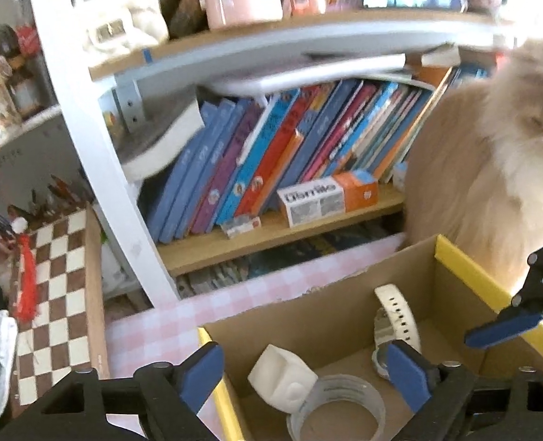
Is the gap between the camera and point <259, 40> smaller than 30cm? Return a boolean. False
What's the range from the camera to point <505, 1>? Use a full sentence. Judging by eye, point <505, 1> is 36.3cm from the camera.
What's the distance to point <288, 352> from the camera position? Use a full sentence. The photo places point <288, 352> at a depth of 28.7cm.
Of point <104, 343> and point <455, 77>, which sits deeper in the scene? Use a full sentence. In terms of distance to the camera, between point <104, 343> and point <455, 77> the larger belongs to point <455, 77>.
For this image, determine the depth of point <221, 155>. Use a full sentence. Point <221, 155> lies at roughly 49.6cm from the camera.
Camera-to-point <204, 161> range? Use a full sentence. In camera coordinates, point <204, 161> has a depth of 49.7cm.
